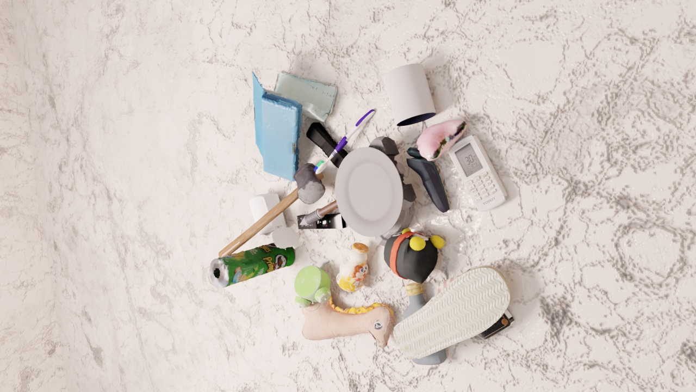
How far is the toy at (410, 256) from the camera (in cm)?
99.4
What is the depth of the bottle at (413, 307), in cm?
101.9
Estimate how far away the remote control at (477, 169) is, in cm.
91.1
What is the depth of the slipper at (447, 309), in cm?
94.3
